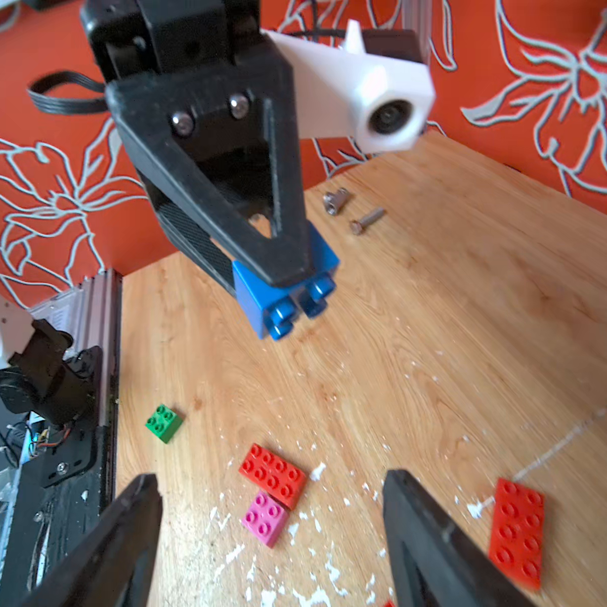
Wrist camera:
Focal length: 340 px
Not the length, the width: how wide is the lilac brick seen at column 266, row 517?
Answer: 3.5 cm
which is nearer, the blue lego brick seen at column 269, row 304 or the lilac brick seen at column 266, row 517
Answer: the blue lego brick
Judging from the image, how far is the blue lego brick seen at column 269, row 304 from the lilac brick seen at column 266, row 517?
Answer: 28.0 cm
